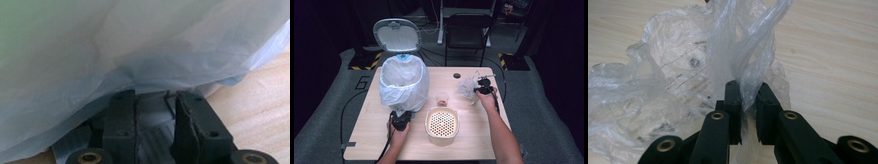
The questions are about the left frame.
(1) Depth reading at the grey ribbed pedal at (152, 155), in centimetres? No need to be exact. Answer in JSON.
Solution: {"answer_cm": 10}
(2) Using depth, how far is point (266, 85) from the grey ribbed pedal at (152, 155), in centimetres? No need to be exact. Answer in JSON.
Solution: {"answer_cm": 8}
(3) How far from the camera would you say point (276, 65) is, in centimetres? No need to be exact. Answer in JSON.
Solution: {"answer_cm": 16}
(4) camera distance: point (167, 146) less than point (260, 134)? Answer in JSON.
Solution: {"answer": true}
